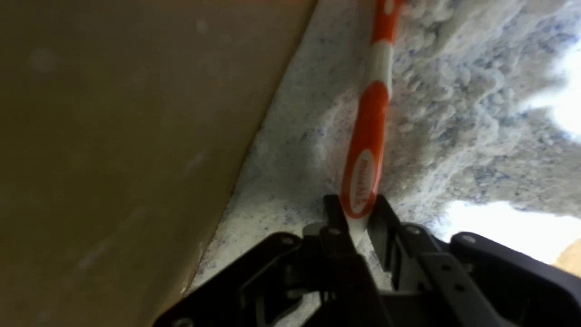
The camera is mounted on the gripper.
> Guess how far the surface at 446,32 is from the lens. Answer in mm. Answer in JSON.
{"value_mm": 152}
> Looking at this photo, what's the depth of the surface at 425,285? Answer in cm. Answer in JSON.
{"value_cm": 8.9}
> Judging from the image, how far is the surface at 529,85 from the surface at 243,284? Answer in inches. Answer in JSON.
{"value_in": 5.9}
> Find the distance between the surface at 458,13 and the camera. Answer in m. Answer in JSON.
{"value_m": 0.149}
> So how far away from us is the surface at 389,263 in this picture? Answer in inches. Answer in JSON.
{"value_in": 4.3}
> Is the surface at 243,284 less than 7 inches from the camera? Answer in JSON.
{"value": true}
